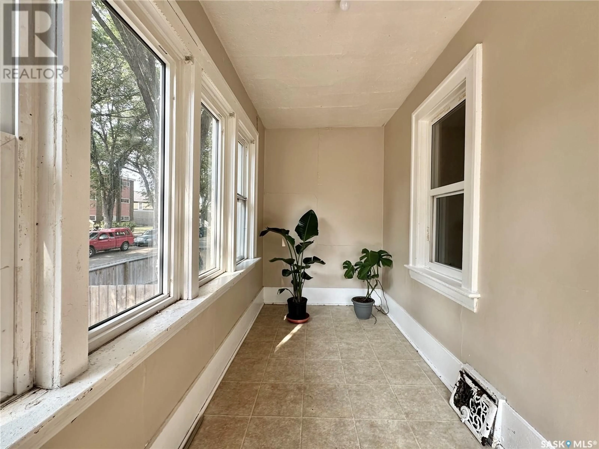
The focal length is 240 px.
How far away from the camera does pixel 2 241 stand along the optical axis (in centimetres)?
60

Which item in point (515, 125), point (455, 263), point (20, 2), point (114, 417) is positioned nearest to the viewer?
point (20, 2)

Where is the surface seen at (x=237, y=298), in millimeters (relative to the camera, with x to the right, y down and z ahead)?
(-583, 698, 2264)

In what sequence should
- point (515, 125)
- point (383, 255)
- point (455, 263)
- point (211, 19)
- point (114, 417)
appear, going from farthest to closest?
point (383, 255) → point (455, 263) → point (211, 19) → point (515, 125) → point (114, 417)

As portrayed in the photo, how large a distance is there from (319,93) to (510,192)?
1.94 meters

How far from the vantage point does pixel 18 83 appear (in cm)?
61

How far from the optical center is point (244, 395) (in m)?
1.62

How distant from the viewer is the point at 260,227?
3.38 meters

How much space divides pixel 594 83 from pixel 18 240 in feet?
6.27

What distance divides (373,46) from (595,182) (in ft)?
5.20

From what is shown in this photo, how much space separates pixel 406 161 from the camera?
264 cm

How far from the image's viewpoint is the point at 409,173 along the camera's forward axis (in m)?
2.55

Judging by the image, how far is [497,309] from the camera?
132 centimetres

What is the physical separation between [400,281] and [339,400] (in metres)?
1.57

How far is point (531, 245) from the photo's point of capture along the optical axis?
3.68 feet

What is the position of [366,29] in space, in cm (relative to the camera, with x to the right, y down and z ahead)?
(45, -132, 163)

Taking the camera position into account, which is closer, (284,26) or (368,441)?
(368,441)

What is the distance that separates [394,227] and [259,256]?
182 cm

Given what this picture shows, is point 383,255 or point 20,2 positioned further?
point 383,255

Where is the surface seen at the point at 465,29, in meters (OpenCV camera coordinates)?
(1.09, -1.28, 1.57)

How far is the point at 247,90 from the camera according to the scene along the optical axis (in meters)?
2.49

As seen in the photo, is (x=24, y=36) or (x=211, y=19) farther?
(x=211, y=19)

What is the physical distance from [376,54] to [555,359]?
2.15m
